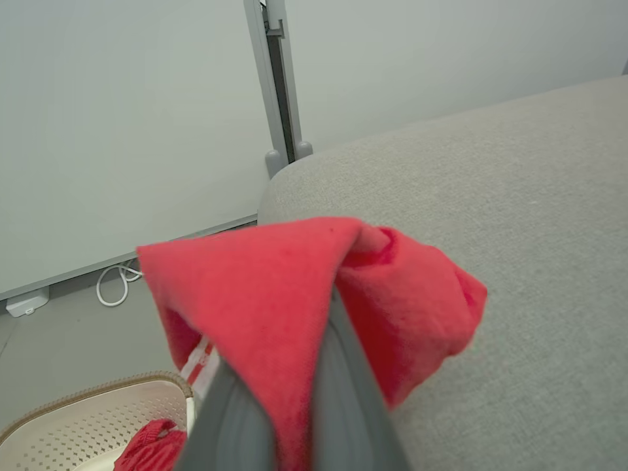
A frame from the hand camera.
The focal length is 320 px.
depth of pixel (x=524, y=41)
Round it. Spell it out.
eighty centimetres

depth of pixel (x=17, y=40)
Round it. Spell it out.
forty-eight centimetres

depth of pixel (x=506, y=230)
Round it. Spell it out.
twenty-eight centimetres

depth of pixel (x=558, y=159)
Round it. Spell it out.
thirty-six centimetres

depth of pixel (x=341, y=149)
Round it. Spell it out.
forty-eight centimetres

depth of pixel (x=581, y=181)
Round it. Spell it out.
thirty-two centimetres

